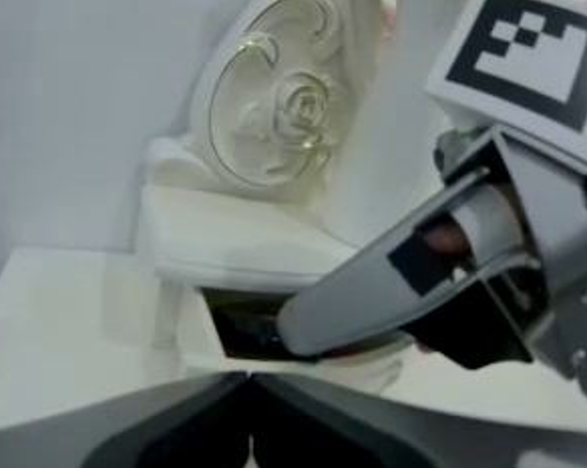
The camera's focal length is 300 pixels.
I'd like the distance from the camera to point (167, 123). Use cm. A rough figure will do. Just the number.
25
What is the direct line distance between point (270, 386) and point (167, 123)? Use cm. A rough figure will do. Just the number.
24
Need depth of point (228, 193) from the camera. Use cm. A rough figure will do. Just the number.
28
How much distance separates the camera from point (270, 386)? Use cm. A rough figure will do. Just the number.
10
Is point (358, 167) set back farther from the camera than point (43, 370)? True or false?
true
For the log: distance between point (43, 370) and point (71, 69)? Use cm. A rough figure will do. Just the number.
24
